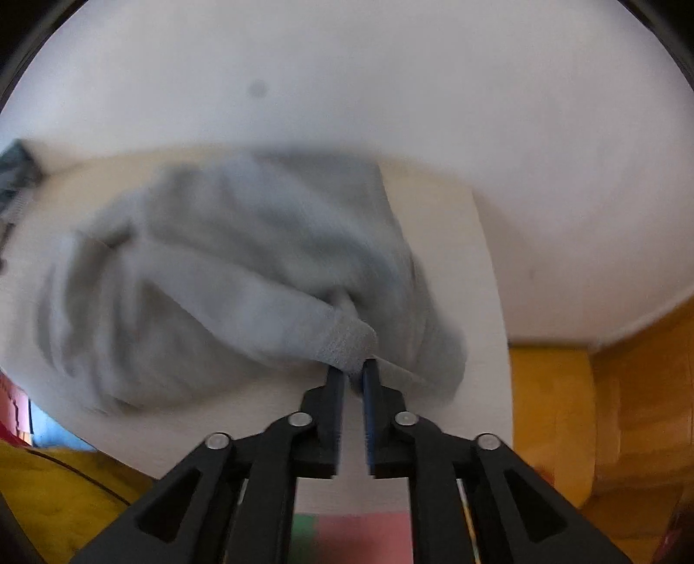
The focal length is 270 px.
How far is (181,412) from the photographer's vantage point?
0.491ft

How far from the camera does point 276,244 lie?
0.630 feet

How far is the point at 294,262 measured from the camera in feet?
0.608

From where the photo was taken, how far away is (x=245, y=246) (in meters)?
0.188

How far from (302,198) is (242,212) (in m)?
0.052

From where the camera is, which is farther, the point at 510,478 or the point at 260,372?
the point at 260,372

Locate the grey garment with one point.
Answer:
(243,269)

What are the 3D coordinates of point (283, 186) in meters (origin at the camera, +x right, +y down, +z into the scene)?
(-0.052, -0.089, 0.201)

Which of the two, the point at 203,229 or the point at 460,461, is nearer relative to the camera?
the point at 460,461

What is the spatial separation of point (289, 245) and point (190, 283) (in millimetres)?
77

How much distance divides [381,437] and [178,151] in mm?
417

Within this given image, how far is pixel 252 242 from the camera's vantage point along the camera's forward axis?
19.1 centimetres

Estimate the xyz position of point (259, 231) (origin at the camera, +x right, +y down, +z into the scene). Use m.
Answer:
(-0.068, -0.049, 0.196)

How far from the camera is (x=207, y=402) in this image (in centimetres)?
15.5

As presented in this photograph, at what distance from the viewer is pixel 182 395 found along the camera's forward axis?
15.0 cm

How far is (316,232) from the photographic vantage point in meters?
0.194

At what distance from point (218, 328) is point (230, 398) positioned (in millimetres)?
53
